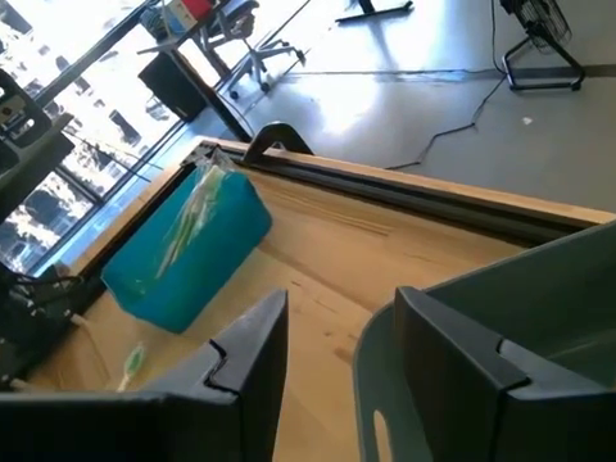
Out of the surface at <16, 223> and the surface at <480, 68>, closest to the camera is the surface at <480, 68>.
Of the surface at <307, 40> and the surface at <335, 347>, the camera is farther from the surface at <307, 40>.
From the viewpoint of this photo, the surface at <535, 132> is 1.49 m away.
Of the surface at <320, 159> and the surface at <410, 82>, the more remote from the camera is the surface at <410, 82>.
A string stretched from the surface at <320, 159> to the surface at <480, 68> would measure 1.74 m.
